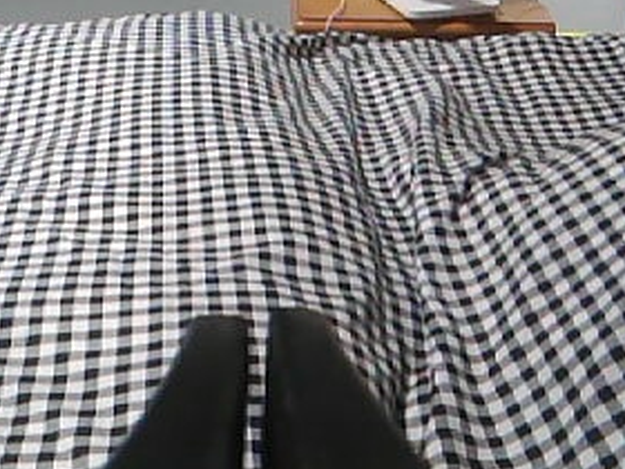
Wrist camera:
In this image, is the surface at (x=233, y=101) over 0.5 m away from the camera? yes
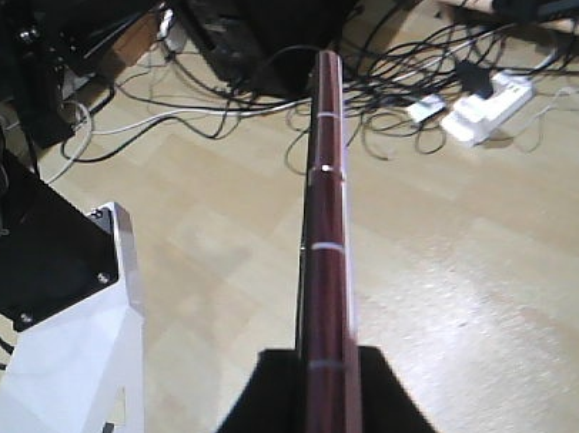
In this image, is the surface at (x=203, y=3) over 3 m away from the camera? no
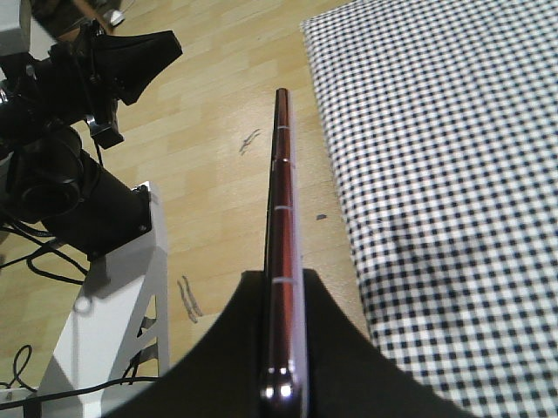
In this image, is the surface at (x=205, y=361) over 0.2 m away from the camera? no
